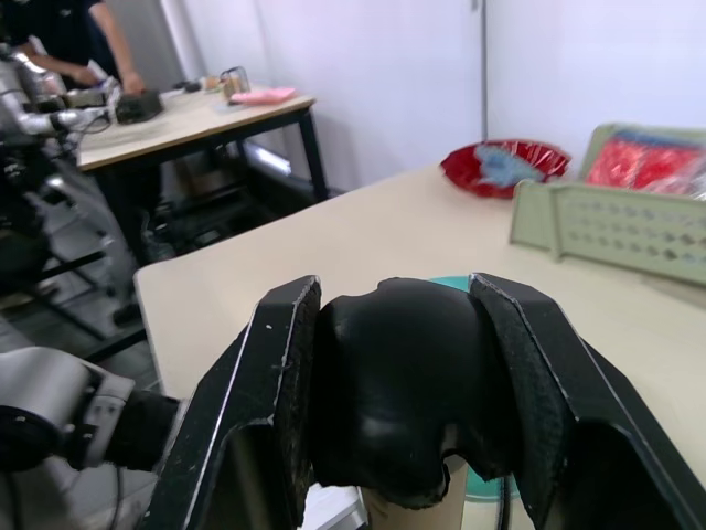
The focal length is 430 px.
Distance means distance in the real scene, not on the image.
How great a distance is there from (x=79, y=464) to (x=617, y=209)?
0.58m

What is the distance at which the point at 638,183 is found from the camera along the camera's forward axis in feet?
1.96

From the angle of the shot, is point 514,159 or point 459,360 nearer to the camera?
point 459,360

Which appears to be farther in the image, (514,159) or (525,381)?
(514,159)

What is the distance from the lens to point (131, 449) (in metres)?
0.32

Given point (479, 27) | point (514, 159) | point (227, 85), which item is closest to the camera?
point (514, 159)

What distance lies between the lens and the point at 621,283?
0.53 m

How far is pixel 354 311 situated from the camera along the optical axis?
0.08 meters

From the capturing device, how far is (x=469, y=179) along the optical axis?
31.61 inches

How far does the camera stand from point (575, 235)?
0.56 m

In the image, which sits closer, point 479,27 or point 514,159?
point 514,159

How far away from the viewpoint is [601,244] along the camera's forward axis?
0.54m

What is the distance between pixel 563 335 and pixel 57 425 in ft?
1.15

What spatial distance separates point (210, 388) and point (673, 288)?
0.59m

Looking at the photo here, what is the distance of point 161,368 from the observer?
55.1 centimetres

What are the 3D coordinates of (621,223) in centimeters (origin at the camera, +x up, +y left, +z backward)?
(4.8, -31.7, -51.2)

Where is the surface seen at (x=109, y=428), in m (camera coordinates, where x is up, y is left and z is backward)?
(-0.122, 0.181, -0.318)

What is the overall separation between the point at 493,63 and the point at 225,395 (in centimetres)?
109.7

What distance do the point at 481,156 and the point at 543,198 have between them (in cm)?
32.4

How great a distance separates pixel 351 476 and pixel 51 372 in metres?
0.34

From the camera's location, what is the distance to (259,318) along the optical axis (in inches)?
2.91

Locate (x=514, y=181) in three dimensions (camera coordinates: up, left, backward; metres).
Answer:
(0.138, -0.270, -0.731)

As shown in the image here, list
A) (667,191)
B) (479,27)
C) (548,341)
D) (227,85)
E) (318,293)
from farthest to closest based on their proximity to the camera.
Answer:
(227,85)
(479,27)
(667,191)
(318,293)
(548,341)
